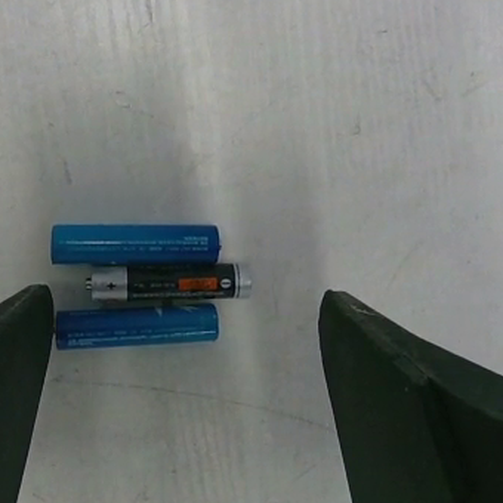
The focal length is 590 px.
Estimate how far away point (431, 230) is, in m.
0.168
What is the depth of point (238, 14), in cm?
14.8
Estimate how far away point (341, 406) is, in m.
0.128
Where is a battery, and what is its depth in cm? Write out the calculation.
Pixel: (160, 324)
Endpoints: (55, 331), (217, 321)
Size in pixels = sqrt((217 - 55)**2 + (331 - 321)**2) = 162 px
Real size ~ 4.2 cm
Depth = focal length * real size / size in pixels = 590 * 4.2 / 162 = 15.3 cm
